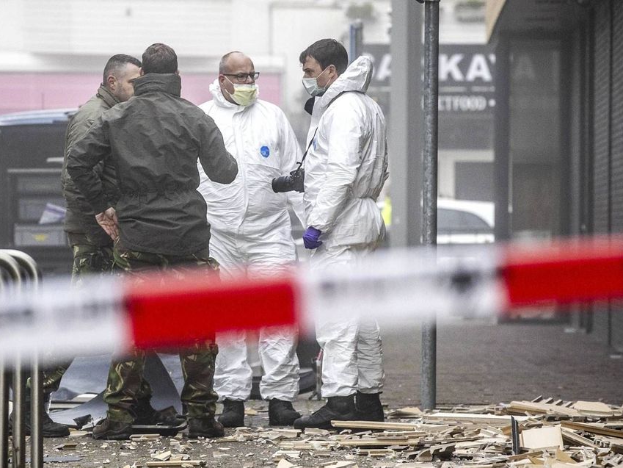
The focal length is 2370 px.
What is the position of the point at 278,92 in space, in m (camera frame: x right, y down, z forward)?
(-0.98, -4.16, 70.06)

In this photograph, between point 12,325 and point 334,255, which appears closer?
point 12,325

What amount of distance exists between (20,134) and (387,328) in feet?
27.3

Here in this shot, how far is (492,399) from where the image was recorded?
14.5m

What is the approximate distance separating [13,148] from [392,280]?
16.1m

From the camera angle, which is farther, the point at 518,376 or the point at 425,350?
the point at 518,376

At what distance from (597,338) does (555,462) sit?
47.5ft

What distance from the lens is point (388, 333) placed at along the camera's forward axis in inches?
1070

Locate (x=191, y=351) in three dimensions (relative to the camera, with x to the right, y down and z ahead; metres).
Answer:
(-0.59, 0.58, 11.62)

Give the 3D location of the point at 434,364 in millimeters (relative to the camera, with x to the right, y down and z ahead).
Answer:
(682, 727, 13210)

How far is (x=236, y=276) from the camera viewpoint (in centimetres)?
1356

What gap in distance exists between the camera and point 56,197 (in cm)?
1993

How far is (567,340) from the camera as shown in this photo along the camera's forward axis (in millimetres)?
24119

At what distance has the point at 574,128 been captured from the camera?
27.7 m

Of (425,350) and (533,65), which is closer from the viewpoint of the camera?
(425,350)

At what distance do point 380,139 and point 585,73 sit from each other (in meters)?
13.8

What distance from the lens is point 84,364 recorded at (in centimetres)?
1437

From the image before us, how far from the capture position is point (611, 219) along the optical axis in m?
22.3

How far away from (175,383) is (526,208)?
618 inches

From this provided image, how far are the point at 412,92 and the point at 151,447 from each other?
49.7 feet

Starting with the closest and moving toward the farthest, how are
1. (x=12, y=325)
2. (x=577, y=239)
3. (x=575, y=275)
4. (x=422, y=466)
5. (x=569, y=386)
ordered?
(x=575, y=275) → (x=12, y=325) → (x=422, y=466) → (x=569, y=386) → (x=577, y=239)

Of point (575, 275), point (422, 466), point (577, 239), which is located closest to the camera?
point (575, 275)

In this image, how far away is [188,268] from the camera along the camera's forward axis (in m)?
11.8
